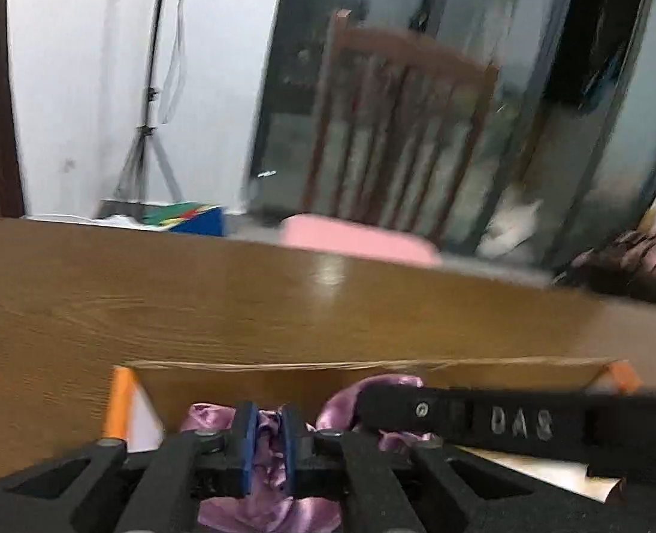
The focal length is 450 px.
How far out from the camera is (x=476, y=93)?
0.954m

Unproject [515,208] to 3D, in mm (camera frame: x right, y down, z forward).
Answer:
(1166, -373, 2599)

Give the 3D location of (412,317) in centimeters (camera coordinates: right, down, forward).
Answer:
(7.4, 4.4, 38.5)

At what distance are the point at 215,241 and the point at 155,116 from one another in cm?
130.9

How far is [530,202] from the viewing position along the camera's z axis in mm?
2755

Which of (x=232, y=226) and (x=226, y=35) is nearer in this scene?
(x=226, y=35)

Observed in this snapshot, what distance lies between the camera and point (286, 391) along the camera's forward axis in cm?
20.9

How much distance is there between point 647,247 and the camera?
168.8 cm

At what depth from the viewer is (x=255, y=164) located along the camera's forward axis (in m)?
1.780

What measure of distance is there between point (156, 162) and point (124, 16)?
571 millimetres

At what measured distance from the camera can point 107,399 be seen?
0.235 meters

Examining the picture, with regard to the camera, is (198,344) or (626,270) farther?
(626,270)

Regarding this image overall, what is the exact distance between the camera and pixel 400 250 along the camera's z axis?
1.054 m

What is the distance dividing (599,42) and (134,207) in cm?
317.8

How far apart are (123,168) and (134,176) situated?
0.120 meters

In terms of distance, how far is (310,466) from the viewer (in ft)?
0.309

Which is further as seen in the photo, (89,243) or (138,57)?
(138,57)

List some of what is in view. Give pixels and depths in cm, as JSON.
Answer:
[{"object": "open cardboard box", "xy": [333, 376], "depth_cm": 21.4}]
